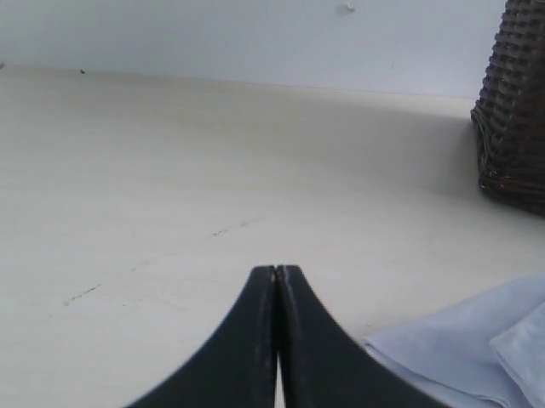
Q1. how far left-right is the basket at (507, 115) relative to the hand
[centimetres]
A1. right by 23.8 cm

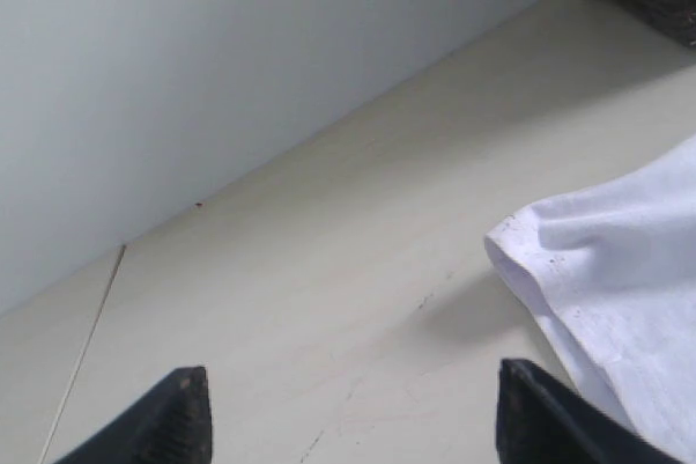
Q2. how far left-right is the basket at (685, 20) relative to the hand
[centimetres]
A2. right by 24.5 cm

